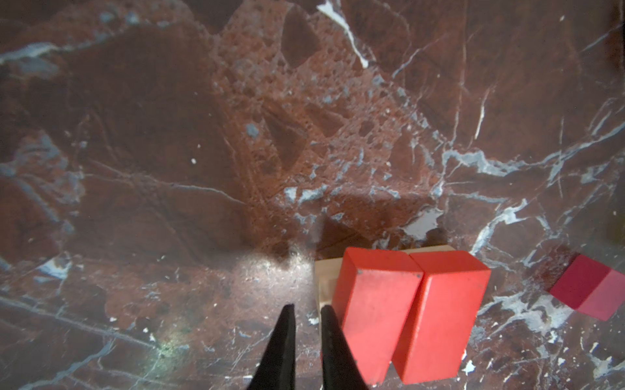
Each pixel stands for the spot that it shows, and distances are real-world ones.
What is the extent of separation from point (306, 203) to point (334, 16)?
71 mm

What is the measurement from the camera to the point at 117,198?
9.1 centimetres

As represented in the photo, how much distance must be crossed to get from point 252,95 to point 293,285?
0.288ft

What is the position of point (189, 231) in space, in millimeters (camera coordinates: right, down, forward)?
(-55, 16, 100)

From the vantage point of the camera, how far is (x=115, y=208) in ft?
0.30

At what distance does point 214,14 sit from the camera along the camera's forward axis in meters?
0.08

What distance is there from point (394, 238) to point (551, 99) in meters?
0.10

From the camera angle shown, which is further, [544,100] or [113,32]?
[544,100]

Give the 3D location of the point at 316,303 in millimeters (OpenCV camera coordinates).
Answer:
(3, 54, 117)

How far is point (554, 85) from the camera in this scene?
10.2cm

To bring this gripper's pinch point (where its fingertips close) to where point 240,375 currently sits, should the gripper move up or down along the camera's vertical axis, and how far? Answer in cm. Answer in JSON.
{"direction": "down", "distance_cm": 5.1}

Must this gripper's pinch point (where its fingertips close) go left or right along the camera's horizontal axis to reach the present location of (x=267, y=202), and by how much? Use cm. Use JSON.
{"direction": "left", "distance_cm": 1.9}

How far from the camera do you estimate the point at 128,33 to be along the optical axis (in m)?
0.08

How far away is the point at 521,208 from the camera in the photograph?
121 mm

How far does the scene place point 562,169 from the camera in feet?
0.38

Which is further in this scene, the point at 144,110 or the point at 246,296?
the point at 246,296

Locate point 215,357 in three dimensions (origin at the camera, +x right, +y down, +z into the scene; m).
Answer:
(-0.054, 0.087, 0.124)

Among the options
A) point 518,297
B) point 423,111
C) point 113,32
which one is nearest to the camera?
point 113,32

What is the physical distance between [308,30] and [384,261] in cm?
9.0

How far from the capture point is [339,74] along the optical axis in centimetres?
8.8

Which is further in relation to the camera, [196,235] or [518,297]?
[518,297]

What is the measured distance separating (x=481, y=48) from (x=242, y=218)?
0.12 meters

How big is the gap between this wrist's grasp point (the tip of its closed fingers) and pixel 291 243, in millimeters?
33

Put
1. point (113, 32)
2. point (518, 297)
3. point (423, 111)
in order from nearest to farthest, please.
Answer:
1. point (113, 32)
2. point (423, 111)
3. point (518, 297)

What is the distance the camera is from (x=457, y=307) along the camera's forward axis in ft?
0.31

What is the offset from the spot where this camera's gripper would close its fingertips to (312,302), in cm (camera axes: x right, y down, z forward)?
(0.1, 0.5, 2.7)
